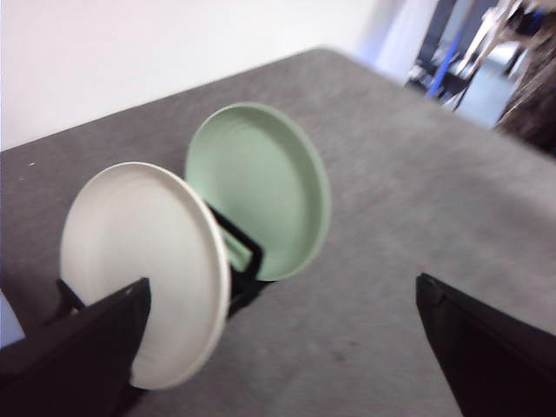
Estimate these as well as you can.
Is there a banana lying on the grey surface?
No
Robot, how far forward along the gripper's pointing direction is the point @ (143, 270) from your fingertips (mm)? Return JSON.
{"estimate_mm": 230}
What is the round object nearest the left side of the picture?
A white plate
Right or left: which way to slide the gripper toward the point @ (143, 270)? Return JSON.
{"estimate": "left"}
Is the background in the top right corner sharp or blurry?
Blurry
